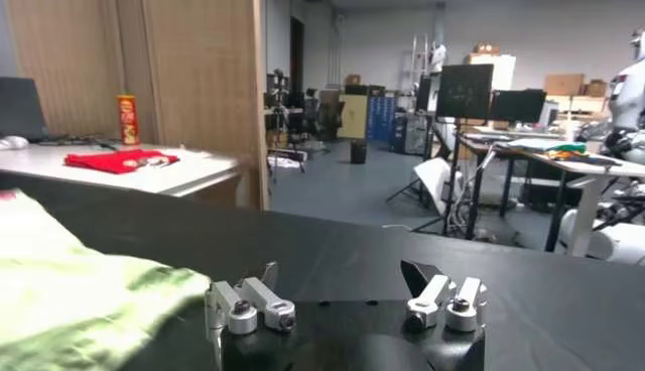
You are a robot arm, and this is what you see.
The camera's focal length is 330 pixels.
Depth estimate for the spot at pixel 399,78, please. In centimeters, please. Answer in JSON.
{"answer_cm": 723.2}
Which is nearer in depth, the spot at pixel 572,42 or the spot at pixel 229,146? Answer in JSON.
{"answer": "spot at pixel 229,146"}
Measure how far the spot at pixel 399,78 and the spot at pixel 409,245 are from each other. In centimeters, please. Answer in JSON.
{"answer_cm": 732.1}
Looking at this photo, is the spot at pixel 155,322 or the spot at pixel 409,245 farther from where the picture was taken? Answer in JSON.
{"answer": "spot at pixel 409,245"}
